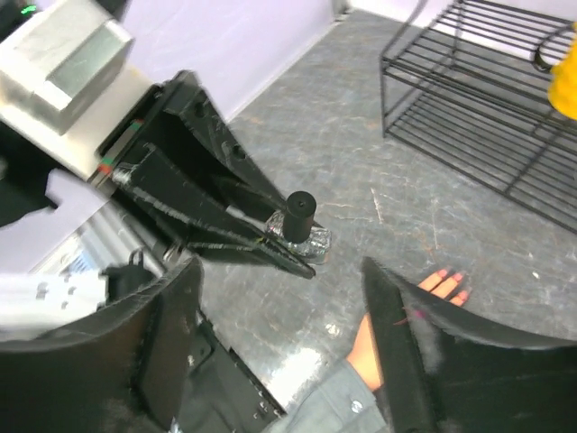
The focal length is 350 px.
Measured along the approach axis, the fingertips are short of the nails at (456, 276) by 16 cm.
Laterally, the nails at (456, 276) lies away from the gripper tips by 23 cm to the right.
